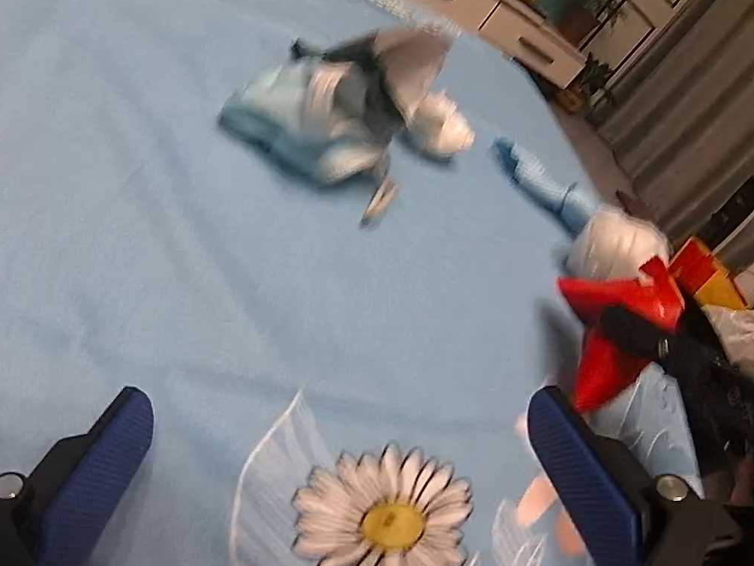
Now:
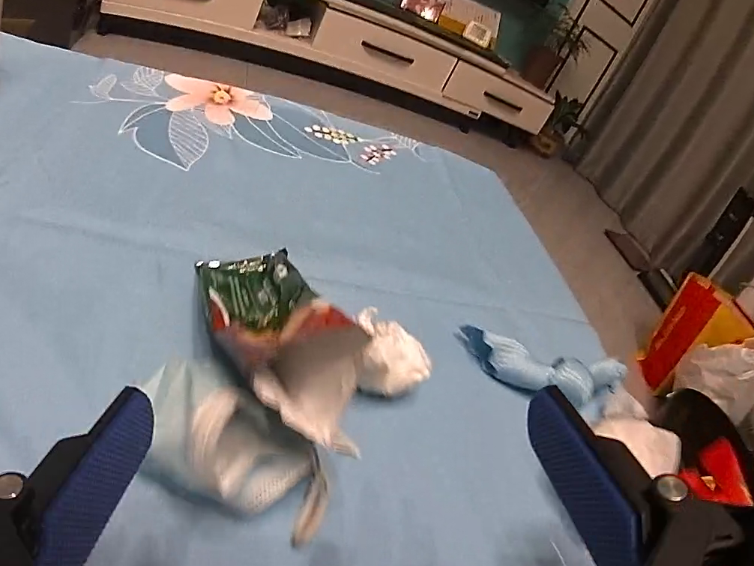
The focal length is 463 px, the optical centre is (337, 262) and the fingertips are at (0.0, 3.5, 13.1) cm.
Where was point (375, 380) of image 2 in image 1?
[427, 133]
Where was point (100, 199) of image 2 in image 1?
out of view
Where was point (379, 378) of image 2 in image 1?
[432, 131]
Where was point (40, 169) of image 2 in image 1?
out of view
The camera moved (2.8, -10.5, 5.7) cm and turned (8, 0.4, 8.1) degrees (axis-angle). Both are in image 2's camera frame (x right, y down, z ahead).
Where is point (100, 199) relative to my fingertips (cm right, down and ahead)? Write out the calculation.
Match in image 1: out of view, so can't triangulate
Depth by eye ≈ 26.1 cm
Right of the camera ≈ -14.9 cm
Down from the camera ≈ -4.0 cm
Offset = (right, down, depth) - fingertips = (-14.9, -4.0, 26.1) - (0.0, 3.5, 13.1) = (-14.9, -7.5, 13.0) cm
Between the fingers? no
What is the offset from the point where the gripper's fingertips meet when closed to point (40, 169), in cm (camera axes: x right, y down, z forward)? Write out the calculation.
Match in image 1: out of view, so can't triangulate
Depth by eye ≈ 25.7 cm
Right of the camera ≈ -19.8 cm
Down from the camera ≈ -6.1 cm
Offset = (right, down, depth) - fingertips = (-19.8, -6.1, 25.7) - (0.0, 3.5, 13.1) = (-19.8, -9.6, 12.6) cm
Between the fingers? no
